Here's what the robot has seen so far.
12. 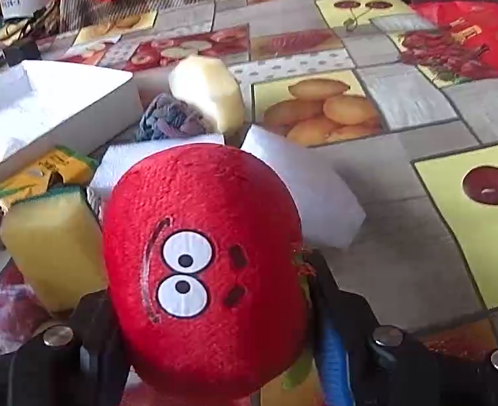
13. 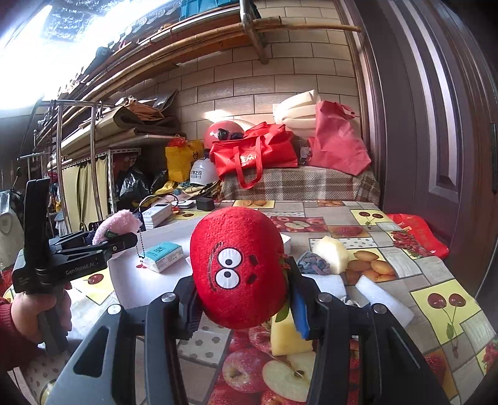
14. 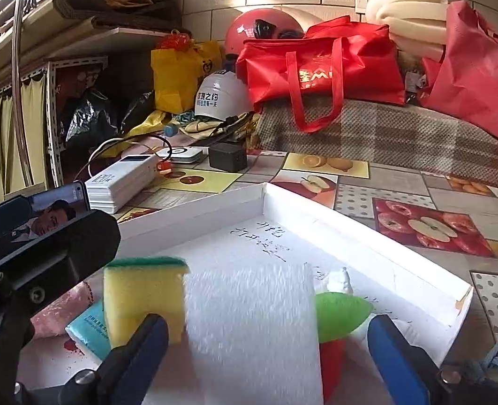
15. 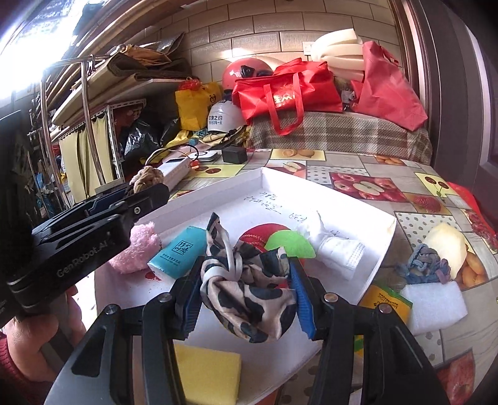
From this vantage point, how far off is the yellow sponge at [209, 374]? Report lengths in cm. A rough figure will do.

8

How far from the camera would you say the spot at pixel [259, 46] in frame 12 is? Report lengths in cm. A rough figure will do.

45

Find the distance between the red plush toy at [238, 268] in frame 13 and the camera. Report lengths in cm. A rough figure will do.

8

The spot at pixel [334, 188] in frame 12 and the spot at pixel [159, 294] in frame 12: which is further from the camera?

spot at pixel [334, 188] in frame 12

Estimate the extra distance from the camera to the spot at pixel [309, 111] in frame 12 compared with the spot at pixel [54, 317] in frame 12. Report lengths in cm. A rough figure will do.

13

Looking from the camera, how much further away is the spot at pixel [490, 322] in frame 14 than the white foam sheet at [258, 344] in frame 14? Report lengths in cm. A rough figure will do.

7

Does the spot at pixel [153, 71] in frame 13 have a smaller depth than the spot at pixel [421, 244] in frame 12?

no

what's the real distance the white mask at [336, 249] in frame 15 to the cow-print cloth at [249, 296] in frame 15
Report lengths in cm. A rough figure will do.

12

